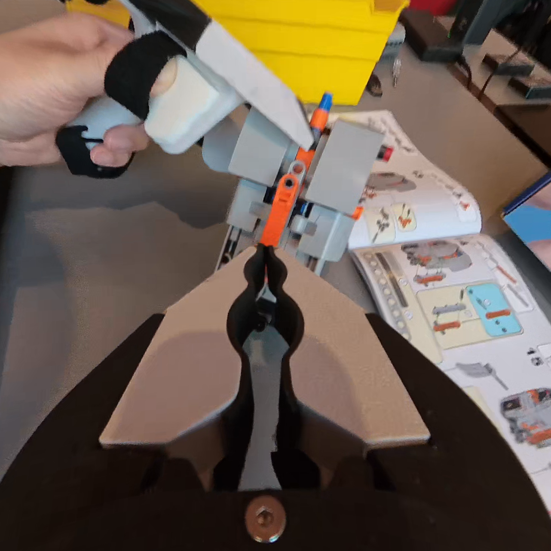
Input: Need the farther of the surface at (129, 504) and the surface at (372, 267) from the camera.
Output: The surface at (372, 267).
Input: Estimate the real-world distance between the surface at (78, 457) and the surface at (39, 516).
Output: 0.010 metres.
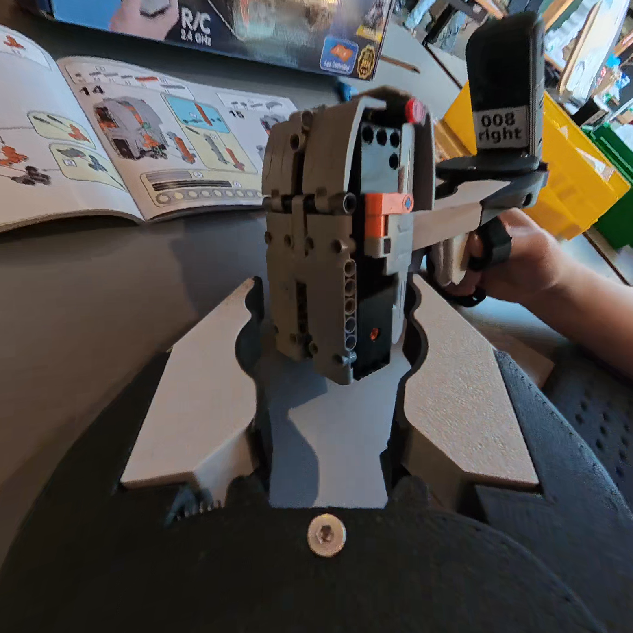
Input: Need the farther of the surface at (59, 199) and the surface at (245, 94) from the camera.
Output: The surface at (245, 94).
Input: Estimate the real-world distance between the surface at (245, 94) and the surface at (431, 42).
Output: 3.260 metres.
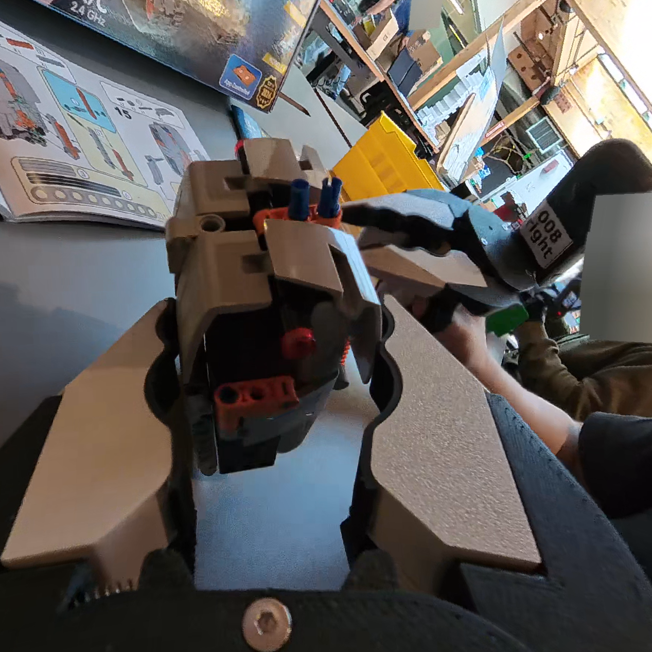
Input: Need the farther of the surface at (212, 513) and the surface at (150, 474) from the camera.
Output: The surface at (212, 513).
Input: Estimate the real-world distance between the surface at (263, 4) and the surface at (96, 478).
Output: 0.405 metres.
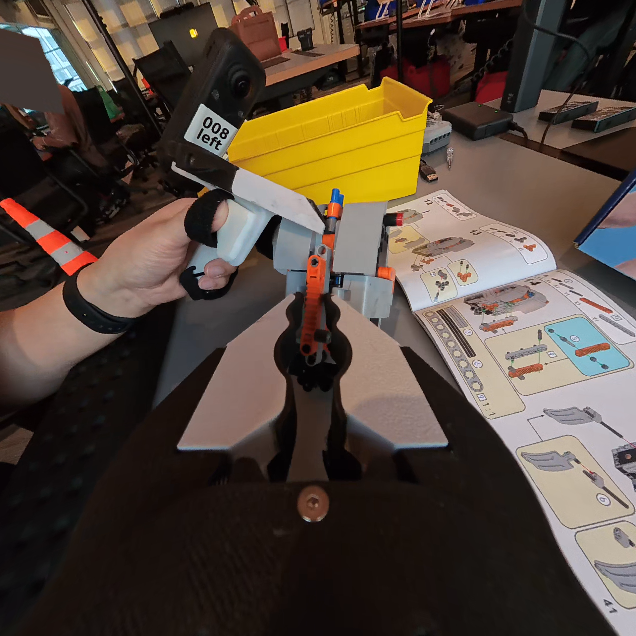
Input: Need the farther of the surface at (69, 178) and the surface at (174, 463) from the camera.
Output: The surface at (69, 178).
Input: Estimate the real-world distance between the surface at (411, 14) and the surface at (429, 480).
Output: 4.198 metres.
